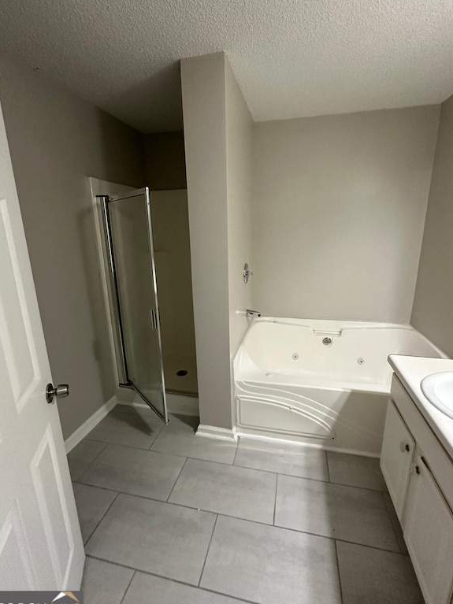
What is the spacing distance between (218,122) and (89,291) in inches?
58.7

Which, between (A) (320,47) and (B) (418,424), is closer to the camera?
(B) (418,424)

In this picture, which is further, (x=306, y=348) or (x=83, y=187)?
(x=306, y=348)

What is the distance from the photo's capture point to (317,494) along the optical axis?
160 cm

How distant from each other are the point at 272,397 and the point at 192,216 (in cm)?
129

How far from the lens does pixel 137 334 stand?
226cm

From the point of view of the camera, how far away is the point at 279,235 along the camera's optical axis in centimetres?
255

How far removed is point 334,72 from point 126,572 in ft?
9.07

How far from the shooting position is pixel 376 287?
2467mm

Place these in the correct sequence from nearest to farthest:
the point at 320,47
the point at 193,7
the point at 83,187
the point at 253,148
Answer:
the point at 193,7 < the point at 320,47 < the point at 83,187 < the point at 253,148

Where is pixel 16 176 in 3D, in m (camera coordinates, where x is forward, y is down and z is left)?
(1.50, -0.68, 1.13)

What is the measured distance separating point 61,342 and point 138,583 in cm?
134

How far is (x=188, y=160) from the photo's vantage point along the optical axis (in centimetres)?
157

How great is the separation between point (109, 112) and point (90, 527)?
2708mm

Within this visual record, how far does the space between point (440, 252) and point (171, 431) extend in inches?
93.4

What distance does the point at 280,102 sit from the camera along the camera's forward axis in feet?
6.46

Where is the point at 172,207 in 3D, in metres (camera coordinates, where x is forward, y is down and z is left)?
(2.85, -0.99, 0.56)

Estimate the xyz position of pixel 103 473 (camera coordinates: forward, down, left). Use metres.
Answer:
(1.79, 1.05, 0.75)

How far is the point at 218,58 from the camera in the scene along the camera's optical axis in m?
1.39

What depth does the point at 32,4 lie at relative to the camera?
3.56 ft

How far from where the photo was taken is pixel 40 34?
1.26m

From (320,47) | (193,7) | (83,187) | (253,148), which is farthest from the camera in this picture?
(253,148)

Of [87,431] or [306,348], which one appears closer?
[87,431]
